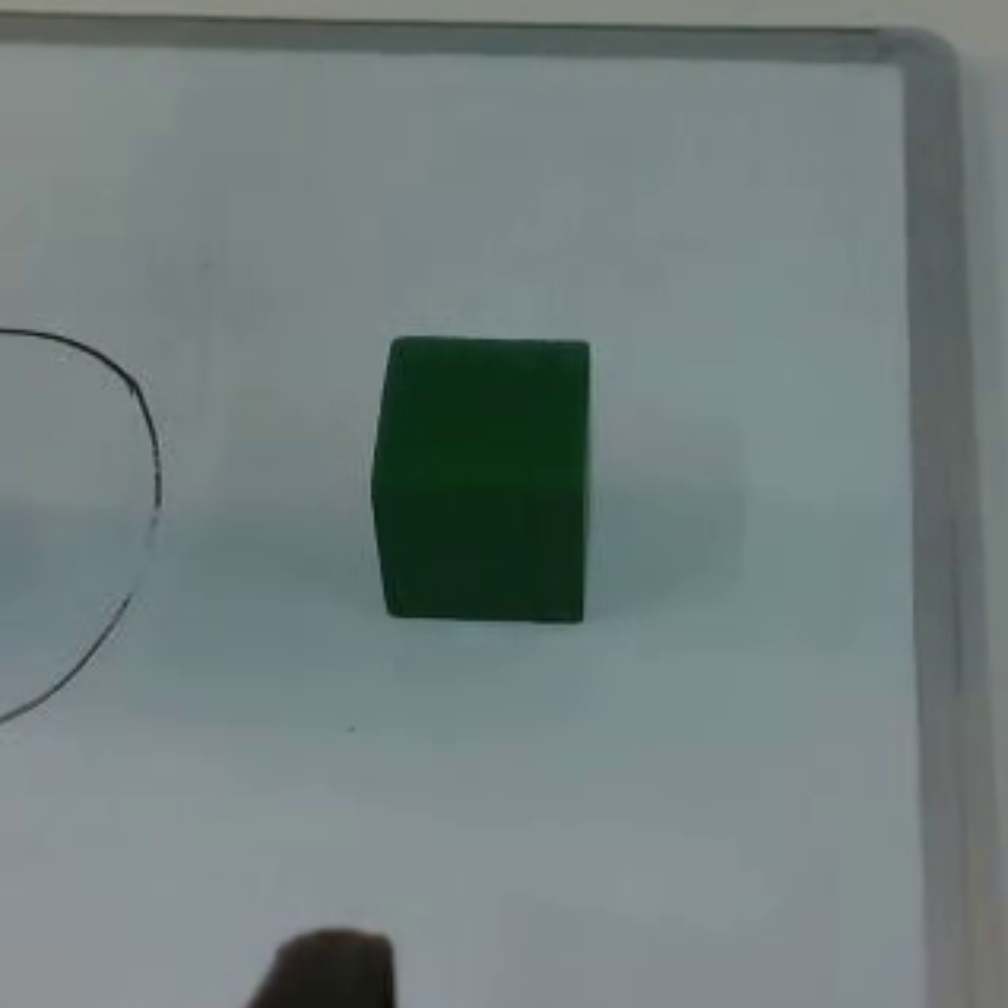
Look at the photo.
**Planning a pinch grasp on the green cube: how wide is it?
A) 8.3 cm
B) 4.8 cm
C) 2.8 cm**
B

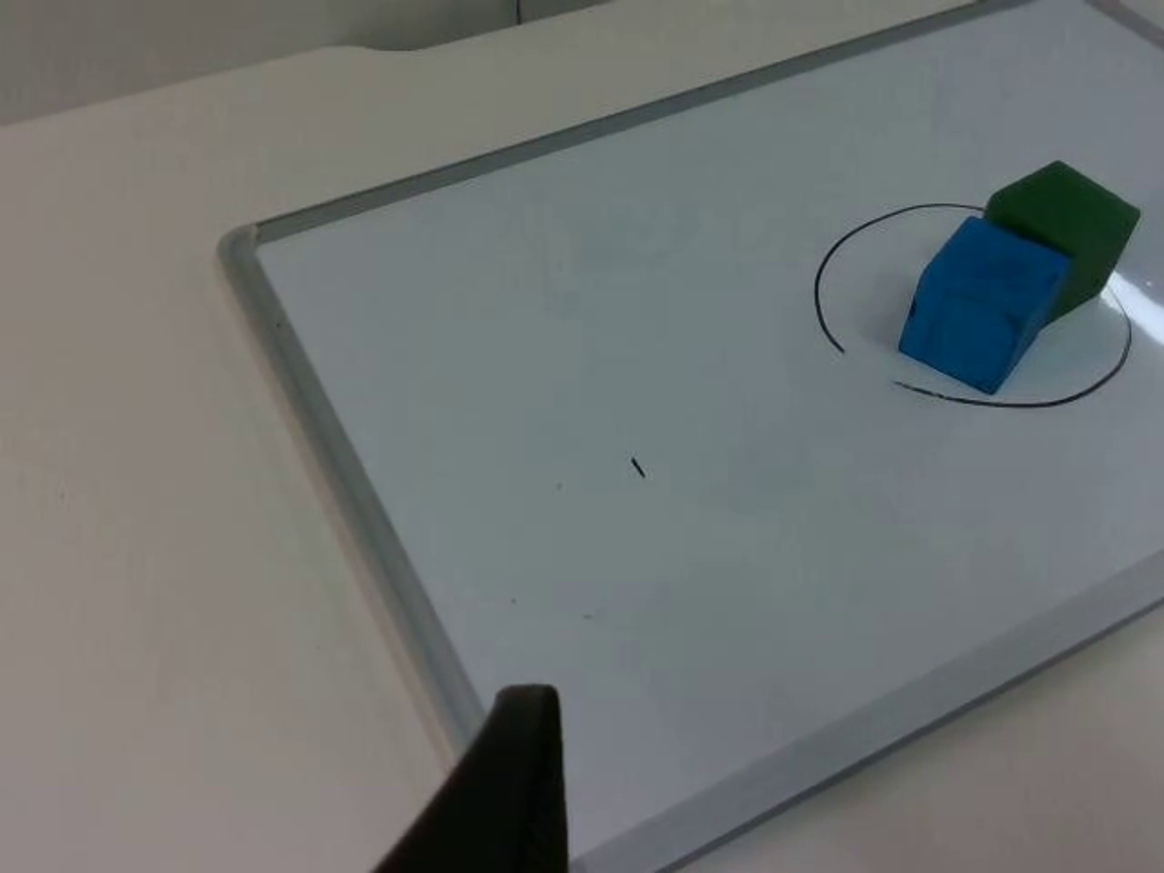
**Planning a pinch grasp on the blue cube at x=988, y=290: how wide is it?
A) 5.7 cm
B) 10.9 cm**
A

